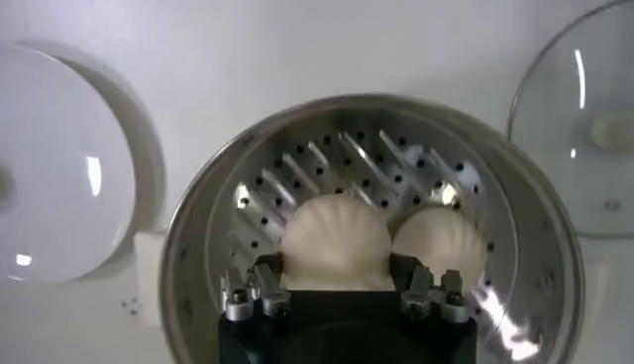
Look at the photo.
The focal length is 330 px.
1. what depth is the spot at (136, 301) at
No need to be exact.
486 mm
2. Q: distance between the spot at (136, 301) and the spot at (178, 303)? No need to be exact.
306 mm
3. Under 200 mm from the camera, the plate @ (59, 168)?
Nope
4. How much distance separates the camera from the spot at (244, 93)? No need to be exact.
416 mm
5. How far would I have to move to get from the plate @ (59, 168) to the spot at (103, 92) in a straight line? No need to be exact.
126 mm
6. Could you estimate how far the spot at (484, 207) is from the camera? No need to be exact.
279 mm
